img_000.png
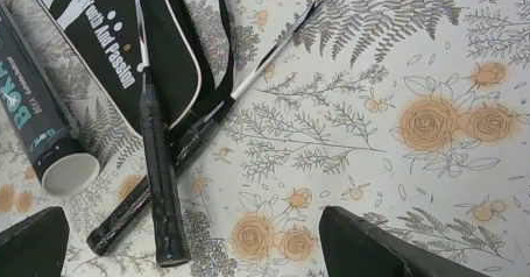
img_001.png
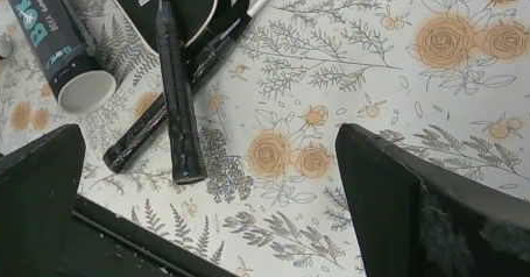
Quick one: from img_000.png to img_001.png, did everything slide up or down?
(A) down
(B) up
B
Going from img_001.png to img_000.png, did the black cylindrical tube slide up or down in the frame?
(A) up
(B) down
B
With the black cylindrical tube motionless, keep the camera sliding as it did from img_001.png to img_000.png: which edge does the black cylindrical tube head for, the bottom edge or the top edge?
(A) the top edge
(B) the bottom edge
B
